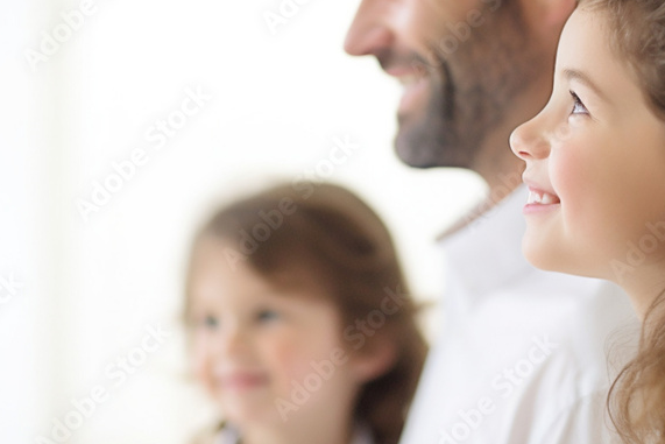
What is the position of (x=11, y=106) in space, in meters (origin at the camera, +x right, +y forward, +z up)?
(-0.44, 1.22, 0.16)

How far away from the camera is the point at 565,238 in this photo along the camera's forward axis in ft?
1.80

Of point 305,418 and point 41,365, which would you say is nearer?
point 305,418

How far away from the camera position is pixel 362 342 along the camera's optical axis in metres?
1.05

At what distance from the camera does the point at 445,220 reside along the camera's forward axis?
1197 millimetres

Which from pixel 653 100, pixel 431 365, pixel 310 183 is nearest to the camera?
pixel 653 100

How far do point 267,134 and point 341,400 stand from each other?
0.41m

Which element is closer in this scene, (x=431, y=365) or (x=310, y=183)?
(x=431, y=365)

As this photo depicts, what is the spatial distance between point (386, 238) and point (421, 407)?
0.87 feet

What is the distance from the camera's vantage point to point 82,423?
4.19 feet

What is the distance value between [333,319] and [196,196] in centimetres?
33

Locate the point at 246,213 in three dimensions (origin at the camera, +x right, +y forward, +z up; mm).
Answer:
(-105, 1062, 10)

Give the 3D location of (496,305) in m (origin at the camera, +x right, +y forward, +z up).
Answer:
(0.16, 0.83, -0.08)

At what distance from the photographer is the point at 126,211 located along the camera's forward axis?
1283 millimetres

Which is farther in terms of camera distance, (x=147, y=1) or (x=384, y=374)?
(x=147, y=1)

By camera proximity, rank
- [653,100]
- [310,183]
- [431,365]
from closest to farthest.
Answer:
1. [653,100]
2. [431,365]
3. [310,183]

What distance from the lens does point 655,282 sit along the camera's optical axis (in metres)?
0.54

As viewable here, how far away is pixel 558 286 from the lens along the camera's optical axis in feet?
2.52

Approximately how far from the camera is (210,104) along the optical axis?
4.11 ft

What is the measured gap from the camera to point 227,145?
1255mm

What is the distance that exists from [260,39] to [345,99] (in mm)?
151

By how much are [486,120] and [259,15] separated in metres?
0.50

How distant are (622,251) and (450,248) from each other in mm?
356
